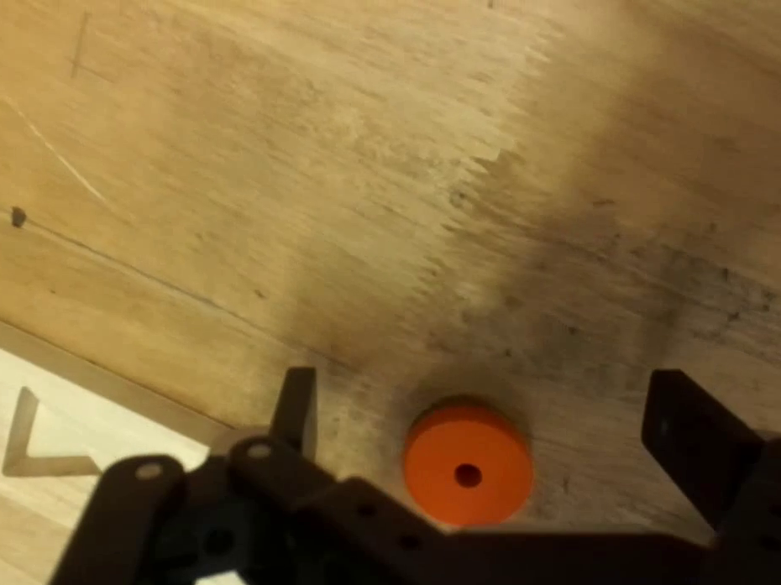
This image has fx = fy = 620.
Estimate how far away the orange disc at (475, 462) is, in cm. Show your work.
Real span ≈ 3.6 cm
Edge pixels: (403, 468), (530, 459)
Span in pixels = √((530 - 403)² + (468 - 459)²) = 127 px
Depth = focal length · real span / span in pixels = 620 · 3.6 / 127 = 17.6 cm
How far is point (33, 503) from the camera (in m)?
0.20
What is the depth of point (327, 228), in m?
0.17
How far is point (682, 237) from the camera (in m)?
0.16
